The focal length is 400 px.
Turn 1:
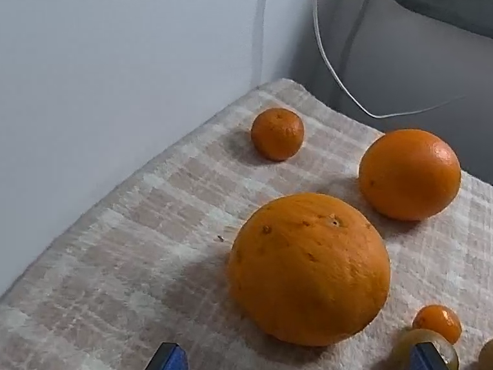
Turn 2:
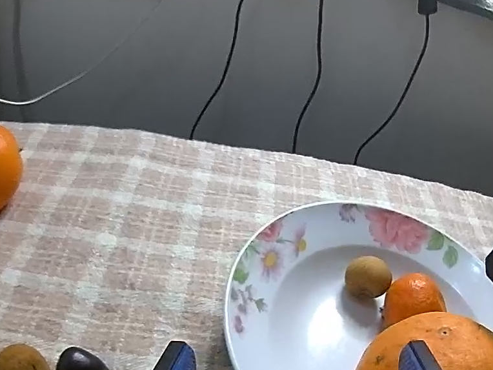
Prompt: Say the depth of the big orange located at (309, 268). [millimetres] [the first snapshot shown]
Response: 152 mm

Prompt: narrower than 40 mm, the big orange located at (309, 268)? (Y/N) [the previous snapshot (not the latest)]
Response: N

